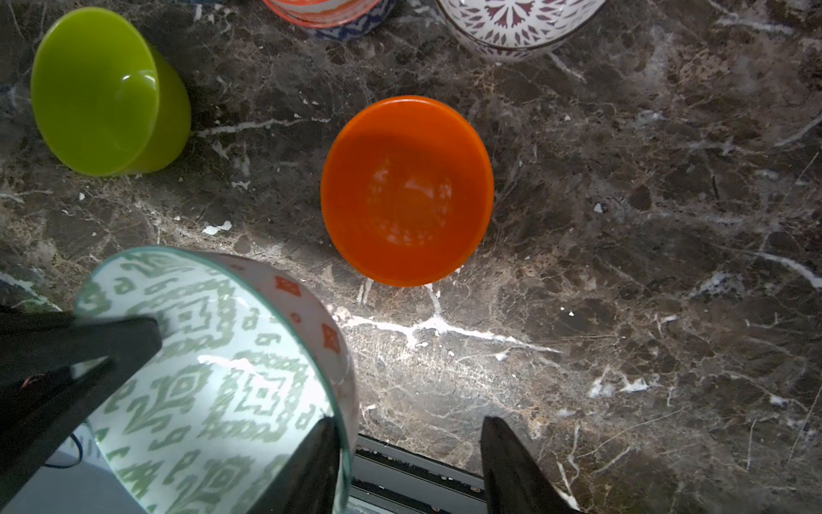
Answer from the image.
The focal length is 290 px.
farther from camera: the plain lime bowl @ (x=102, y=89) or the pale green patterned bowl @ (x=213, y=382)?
the plain lime bowl
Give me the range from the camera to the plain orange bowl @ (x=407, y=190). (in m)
about 0.223 m
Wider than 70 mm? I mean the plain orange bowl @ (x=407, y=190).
yep
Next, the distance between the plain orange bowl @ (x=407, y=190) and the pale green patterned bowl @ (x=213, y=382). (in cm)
about 16.5 cm
